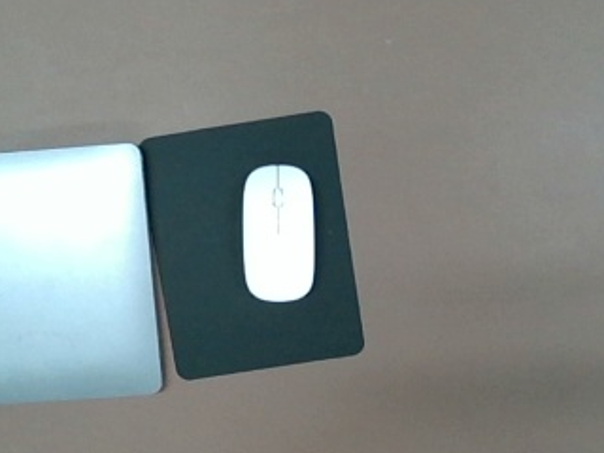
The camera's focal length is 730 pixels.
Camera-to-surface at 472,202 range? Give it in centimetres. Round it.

62

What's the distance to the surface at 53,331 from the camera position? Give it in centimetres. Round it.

62

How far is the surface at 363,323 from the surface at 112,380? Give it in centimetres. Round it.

22

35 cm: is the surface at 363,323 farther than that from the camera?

yep

